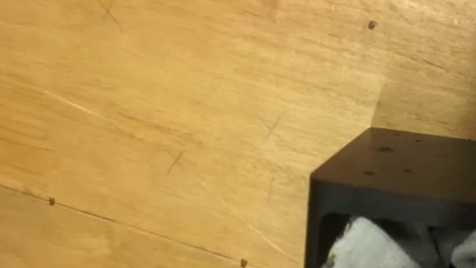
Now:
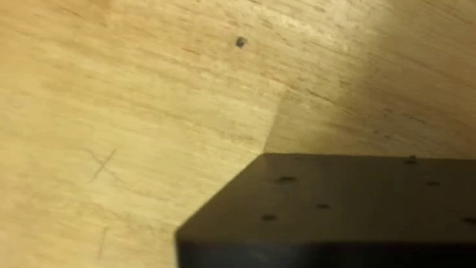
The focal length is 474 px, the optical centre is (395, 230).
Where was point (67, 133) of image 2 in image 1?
[248, 106]
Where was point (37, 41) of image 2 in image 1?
[229, 38]
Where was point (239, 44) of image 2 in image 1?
[371, 26]
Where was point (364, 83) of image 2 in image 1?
[471, 51]
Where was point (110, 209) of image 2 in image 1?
[276, 163]
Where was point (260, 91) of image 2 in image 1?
[386, 64]
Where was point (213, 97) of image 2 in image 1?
[351, 71]
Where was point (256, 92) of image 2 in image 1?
[383, 65]
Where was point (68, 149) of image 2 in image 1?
[248, 118]
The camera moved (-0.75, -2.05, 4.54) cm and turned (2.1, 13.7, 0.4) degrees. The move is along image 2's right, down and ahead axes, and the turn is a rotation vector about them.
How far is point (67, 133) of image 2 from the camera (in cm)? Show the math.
Same point in image 1: (248, 106)
Lens distortion: small
Corrected for the turn = (248, 106) rotated by (-2.1, -13.7, -0.4) degrees = (112, 113)
Parallax in x = 112 - 67 = 45 px
Pixels from centre = 112 - 395 = -283 px
Depth = (focal length * move right - pixels from centre * move ahead) / parallax = (474 * (-0.75) - (-283) * 4.54) / 45 = (-355.5 - (-1284.82)) / 45 = 929.32 / 45 = 20.7 cm
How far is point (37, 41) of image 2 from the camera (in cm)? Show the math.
Same point in image 1: (229, 38)
Lens distortion: small
Corrected for the turn = (229, 38) rotated by (-2.1, -13.7, -0.4) degrees = (90, 37)
Parallax in x = 90 - 37 = 53 px
Pixels from centre = 90 - 395 = -305 px
Depth = (focal length * move right - pixels from centre * move ahead) / parallax = (474 * (-0.75) - (-305) * 4.54) / 53 = (-355.5 - (-1384.7)) / 53 = 1029.2 / 53 = 19.4 cm
